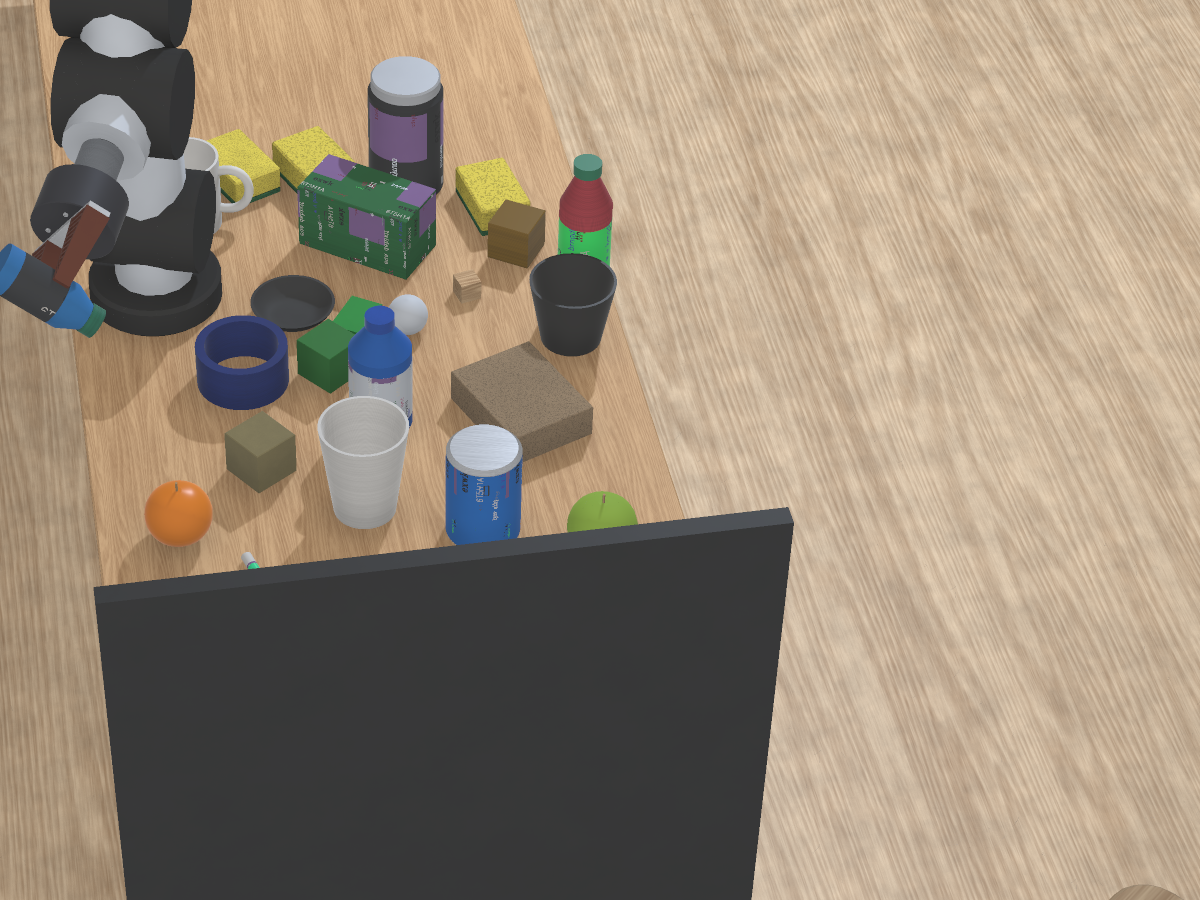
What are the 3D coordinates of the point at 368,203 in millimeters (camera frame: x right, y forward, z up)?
(-248, 3199, 264)

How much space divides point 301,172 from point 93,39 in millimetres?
481

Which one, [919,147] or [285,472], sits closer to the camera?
[285,472]

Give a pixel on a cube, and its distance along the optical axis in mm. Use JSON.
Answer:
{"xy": [467, 286], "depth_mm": 3192}

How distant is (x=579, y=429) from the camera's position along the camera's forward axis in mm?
3040

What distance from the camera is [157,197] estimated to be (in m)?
3.049

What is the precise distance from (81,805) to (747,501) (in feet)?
3.232

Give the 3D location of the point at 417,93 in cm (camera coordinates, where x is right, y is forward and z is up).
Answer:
(-19.8, 322.9, 38.6)

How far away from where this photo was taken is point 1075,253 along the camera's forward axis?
4.393m

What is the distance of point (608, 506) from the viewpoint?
2885 mm

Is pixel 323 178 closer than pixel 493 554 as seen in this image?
No

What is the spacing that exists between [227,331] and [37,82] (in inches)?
64.95

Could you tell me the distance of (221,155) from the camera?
3326 millimetres

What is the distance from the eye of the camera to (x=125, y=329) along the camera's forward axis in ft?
10.296

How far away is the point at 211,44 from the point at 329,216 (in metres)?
0.430

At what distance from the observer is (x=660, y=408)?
13.455 ft

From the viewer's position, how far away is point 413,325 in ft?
10.291

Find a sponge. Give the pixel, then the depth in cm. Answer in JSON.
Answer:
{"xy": [248, 161], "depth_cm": 332.0}

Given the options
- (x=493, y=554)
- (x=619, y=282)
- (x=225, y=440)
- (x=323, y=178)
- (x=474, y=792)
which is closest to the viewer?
(x=493, y=554)
